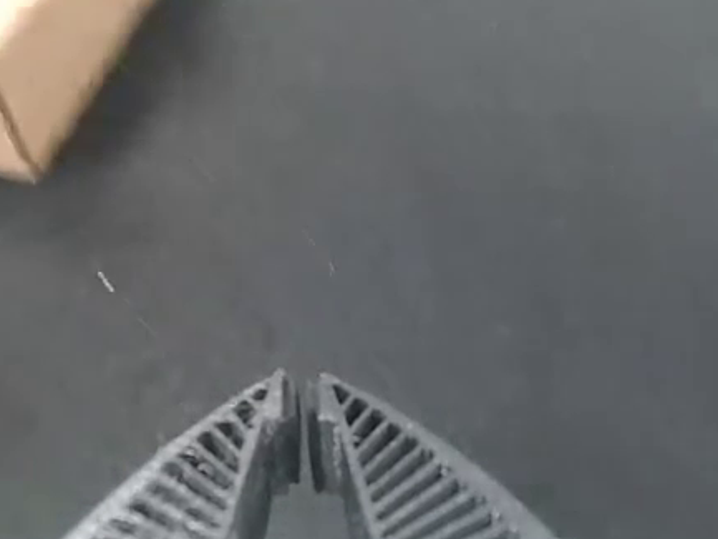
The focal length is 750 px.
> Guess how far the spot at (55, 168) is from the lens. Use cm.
25.1cm
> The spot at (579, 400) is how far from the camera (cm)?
20.8cm
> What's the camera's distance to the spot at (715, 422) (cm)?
20.5cm
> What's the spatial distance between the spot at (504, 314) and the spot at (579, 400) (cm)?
3.3cm
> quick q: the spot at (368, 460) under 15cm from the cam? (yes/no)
Yes
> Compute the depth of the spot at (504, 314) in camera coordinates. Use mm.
223mm
